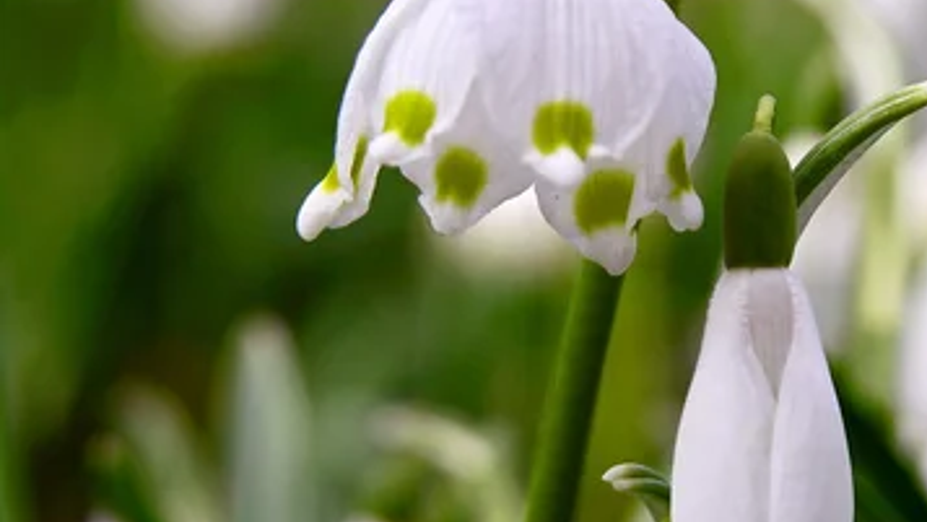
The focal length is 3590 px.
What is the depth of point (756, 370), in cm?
21.6
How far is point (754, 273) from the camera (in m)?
0.219
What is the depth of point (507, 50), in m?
0.211
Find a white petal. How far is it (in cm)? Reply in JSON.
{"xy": [730, 468], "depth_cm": 21.4}
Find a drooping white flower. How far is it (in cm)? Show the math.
Pixel: (525, 84)
Endpoints: (344, 99), (712, 68)
Size in the image = sqrt((712 - 344)**2 + (99 - 68)**2) = 369 px
Real size ~ 2.2 cm
Depth = focal length * real size / size in the image = 3590 * 2.2 / 369 = 21.4 cm
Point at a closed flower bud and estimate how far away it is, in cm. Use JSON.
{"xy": [762, 476], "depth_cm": 21.4}
